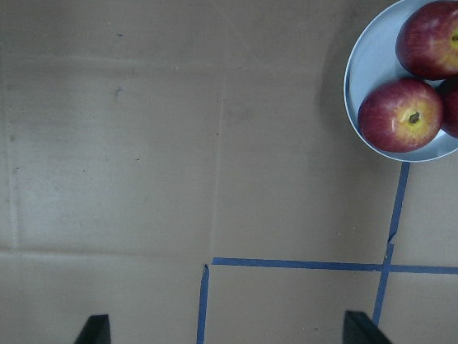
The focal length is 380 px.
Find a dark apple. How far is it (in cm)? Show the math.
Location: (400, 117)
Edges: (400, 78), (400, 152)
Apparent size = 152 − 78 = 74 px
True size ≈ 7.6 cm
Distance = focal length × true size ÷ apparent size = 380 × 7.6 ÷ 74 = 39.0 cm
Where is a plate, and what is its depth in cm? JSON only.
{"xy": [374, 64], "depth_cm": 43.0}
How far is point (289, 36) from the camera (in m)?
0.43
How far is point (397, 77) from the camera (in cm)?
43.1
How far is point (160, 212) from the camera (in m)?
0.48
